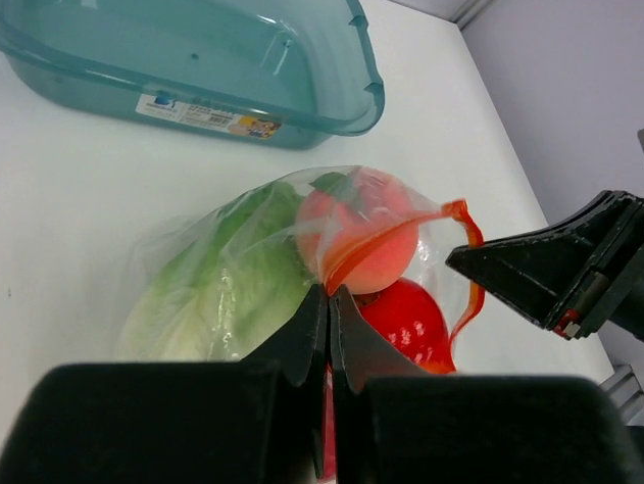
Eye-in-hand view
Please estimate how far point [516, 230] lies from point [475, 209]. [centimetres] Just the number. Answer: 9.6
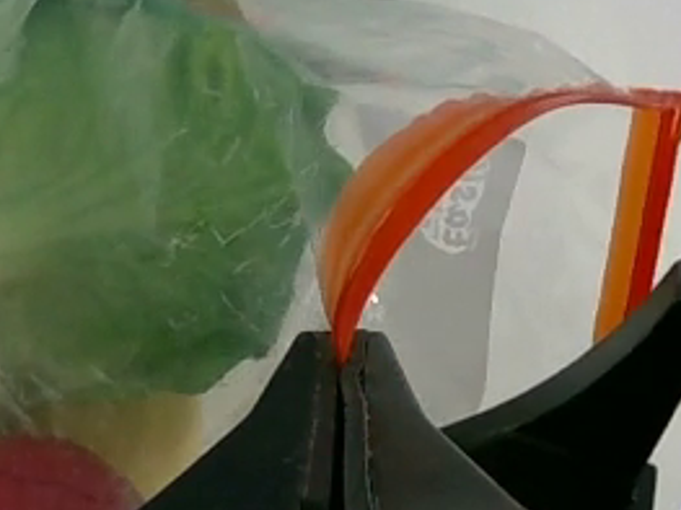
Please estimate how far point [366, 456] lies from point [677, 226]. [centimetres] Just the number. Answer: 53.5
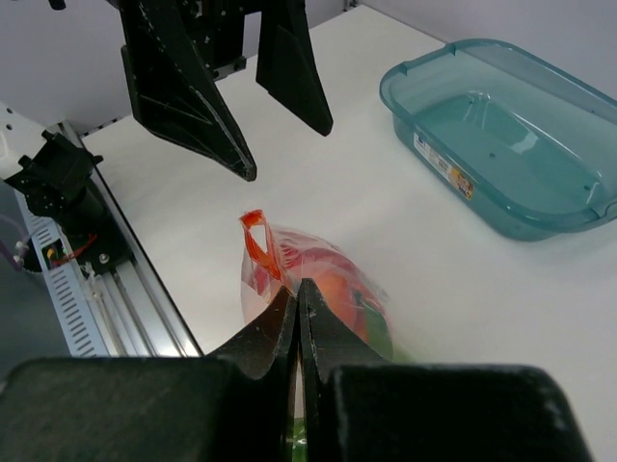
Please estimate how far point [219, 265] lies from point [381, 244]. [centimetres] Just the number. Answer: 22.0
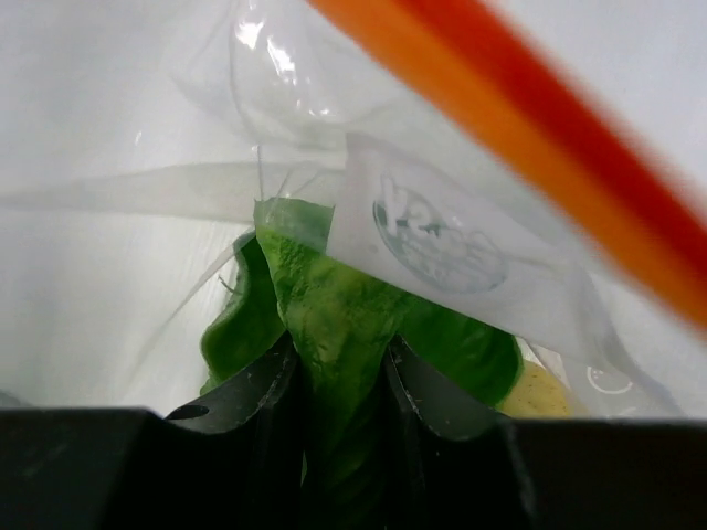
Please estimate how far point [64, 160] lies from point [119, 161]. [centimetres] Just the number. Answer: 4.2
